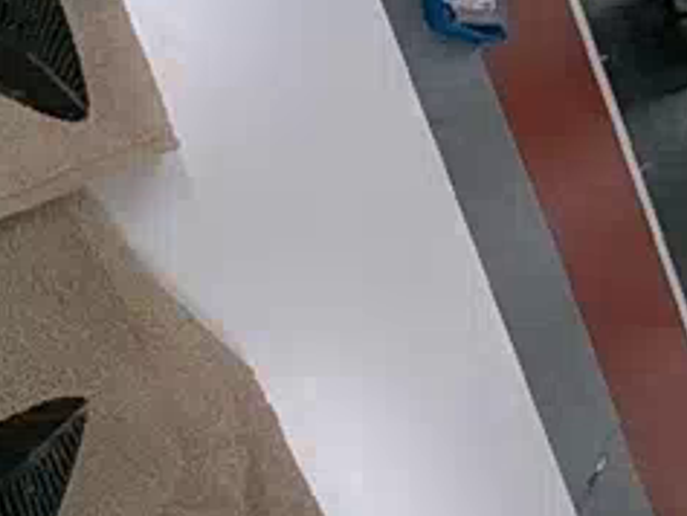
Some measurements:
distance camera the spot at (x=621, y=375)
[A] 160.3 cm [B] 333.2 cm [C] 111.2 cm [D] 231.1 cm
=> D
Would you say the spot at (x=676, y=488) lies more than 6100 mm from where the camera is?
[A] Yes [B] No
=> B
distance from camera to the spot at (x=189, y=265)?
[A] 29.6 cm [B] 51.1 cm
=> A
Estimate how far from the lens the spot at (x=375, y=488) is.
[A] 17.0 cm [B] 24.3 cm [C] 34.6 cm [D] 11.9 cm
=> C
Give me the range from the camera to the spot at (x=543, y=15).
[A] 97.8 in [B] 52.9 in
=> A
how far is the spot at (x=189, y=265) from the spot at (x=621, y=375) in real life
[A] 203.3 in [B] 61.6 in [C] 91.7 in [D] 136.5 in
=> C
